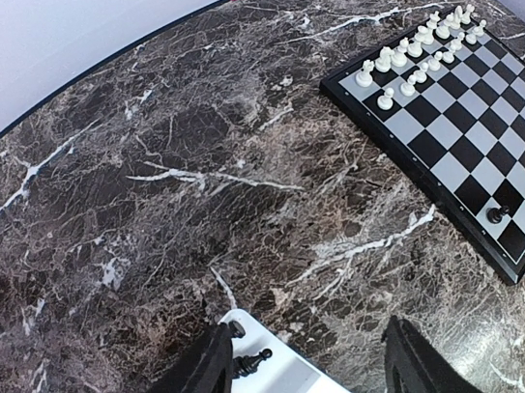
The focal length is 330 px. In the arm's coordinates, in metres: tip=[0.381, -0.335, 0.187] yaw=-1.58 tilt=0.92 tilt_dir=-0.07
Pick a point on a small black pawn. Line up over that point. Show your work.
Small black pawn: pixel (246, 364)
Where the gripper would land: (290, 332)
Error right in the image ≈ -0.035 m
Error up in the image ≈ -0.027 m
Image right, in the arm's axes = (cos(yaw), sin(yaw)) = (cos(-1.58), sin(-1.58)) = (-0.009, -1.000)
Image up, in the arm's axes = (-sin(yaw), cos(yaw)) = (1.000, -0.009)
Move = error right × image right + error up × image up = -0.035 × (-0.009, -1.000) + (-0.027) × (1.000, -0.009) = (-0.027, 0.035) m
Goal = tip + move = (0.381, -0.335) + (-0.027, 0.035) = (0.354, -0.300) m
Distance to move = √((-0.027)² + 0.035²) = 0.044 m
Lined up before the move (within 0.02 m)? 0.044 ≥ 0.02, so no
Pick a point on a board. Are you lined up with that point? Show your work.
Board: pixel (480, 134)
Where the gripper would land: (290, 332)
Error right in the image ≈ 0.199 m
Error up in the image ≈ 0.181 m
Image right, in the arm's axes = (cos(yaw), sin(yaw)) = (cos(-1.58), sin(-1.58)) = (-0.009, -1.000)
Image up, in the arm's axes = (-sin(yaw), cos(yaw)) = (1.000, -0.009)
Move = error right × image right + error up × image up = 0.199 × (-0.009, -1.000) + 0.181 × (1.000, -0.009) = (0.179, -0.201) m
Goal = tip + move = (0.381, -0.335) + (0.179, -0.201) = (0.560, -0.536) m
Distance to move = √(0.179² + (-0.201)²) = 0.269 m
Lined up (within 0.02 m)? 0.269 ≥ 0.02, so no
